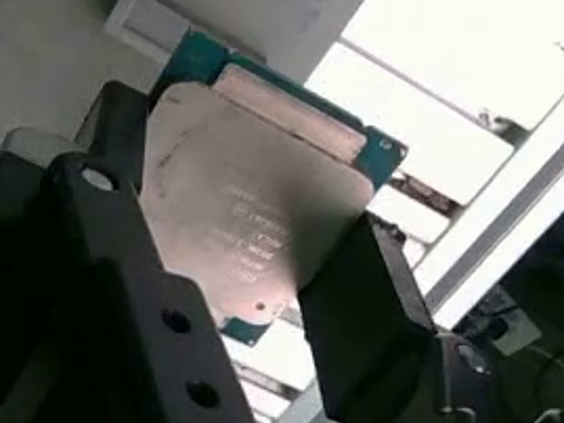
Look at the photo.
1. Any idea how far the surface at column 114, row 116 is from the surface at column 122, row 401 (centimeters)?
6.9
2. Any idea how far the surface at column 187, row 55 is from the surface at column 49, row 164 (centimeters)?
3.6
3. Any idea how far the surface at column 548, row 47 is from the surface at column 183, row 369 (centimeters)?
27.3
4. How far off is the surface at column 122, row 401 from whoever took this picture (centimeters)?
7.8
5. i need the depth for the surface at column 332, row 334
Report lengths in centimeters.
14.9
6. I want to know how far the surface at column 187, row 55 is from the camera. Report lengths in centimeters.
13.8
